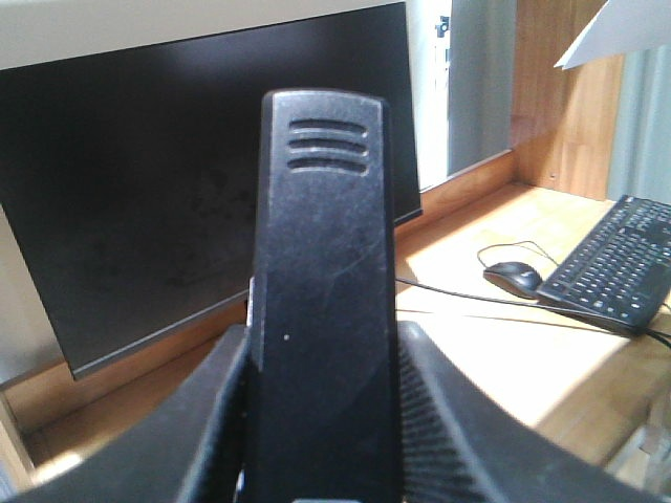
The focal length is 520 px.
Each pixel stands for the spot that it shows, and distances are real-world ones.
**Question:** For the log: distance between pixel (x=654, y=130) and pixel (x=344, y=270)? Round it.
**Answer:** I get 157 centimetres.

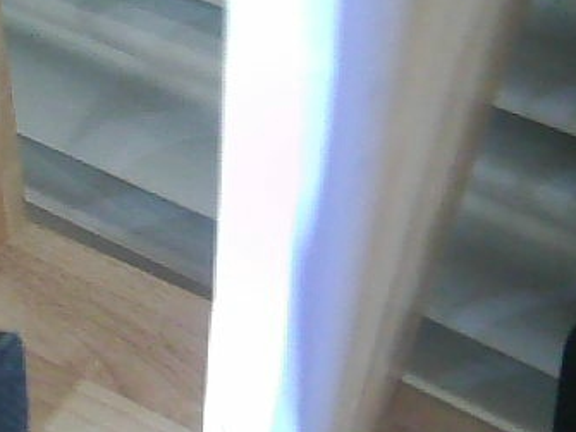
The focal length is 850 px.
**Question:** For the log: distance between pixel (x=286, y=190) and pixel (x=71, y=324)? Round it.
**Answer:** I get 61 centimetres.

